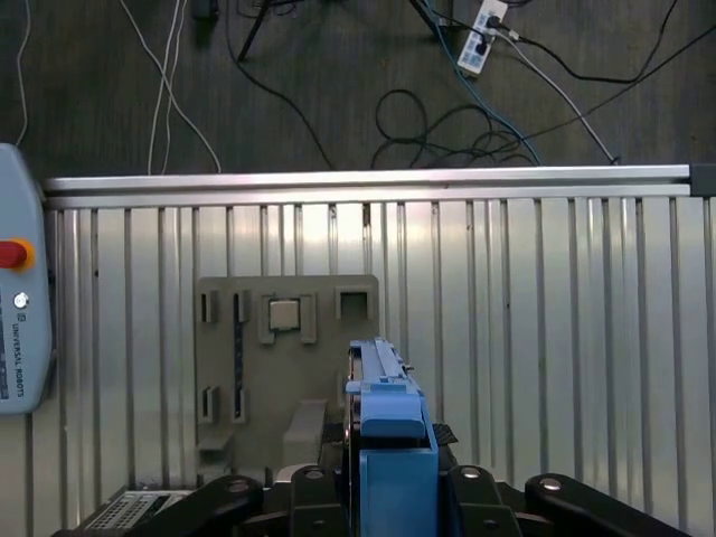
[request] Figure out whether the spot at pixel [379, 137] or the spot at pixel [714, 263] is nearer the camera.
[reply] the spot at pixel [714, 263]
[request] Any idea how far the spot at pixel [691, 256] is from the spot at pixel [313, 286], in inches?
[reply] 17.4 inches
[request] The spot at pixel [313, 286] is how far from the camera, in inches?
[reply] 19.9 inches
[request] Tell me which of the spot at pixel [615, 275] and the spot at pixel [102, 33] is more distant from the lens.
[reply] the spot at pixel [102, 33]
